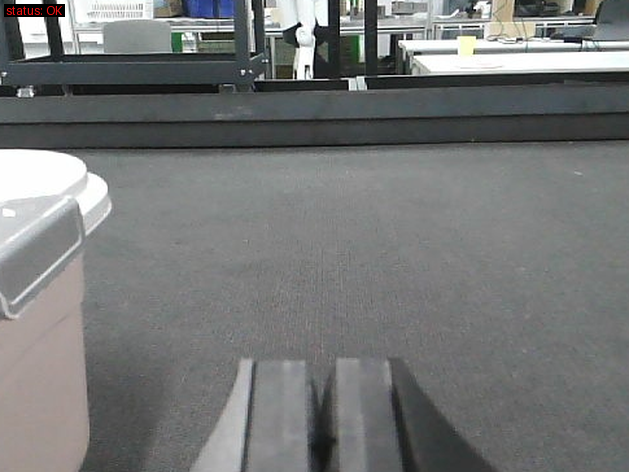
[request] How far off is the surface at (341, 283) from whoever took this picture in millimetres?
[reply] 534 millimeters
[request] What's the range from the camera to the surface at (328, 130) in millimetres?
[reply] 1010 millimeters
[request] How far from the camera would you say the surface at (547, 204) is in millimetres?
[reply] 713 millimeters
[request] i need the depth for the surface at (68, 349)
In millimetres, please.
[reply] 282 millimeters
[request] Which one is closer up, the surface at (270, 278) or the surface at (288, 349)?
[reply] the surface at (288, 349)
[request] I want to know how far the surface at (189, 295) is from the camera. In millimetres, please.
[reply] 520 millimeters
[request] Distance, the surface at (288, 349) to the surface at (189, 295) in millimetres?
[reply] 123 millimeters
